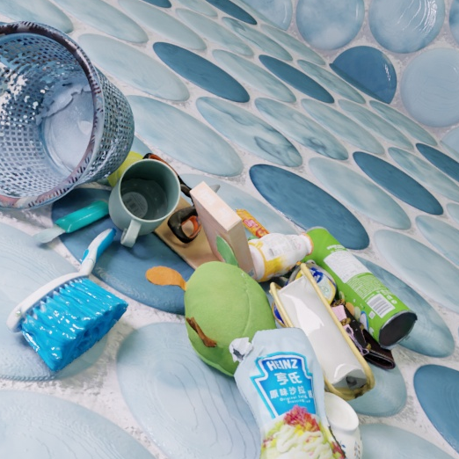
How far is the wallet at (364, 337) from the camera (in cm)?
120.7
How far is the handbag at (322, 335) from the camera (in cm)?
101.6
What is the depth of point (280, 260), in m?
1.145
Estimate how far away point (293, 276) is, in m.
1.147
